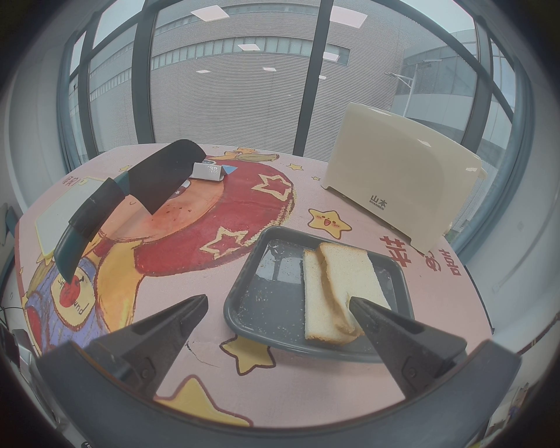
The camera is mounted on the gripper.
more distant: the dark tray at column 257, row 298 or the toaster at column 402, row 175: the toaster
more distant: the point at column 276, row 137 or the point at column 226, row 147: the point at column 276, row 137
more distant: the point at column 370, row 162 or the point at column 139, row 195: the point at column 370, row 162
more distant: the point at column 198, row 171 or the point at column 276, row 313: the point at column 198, row 171
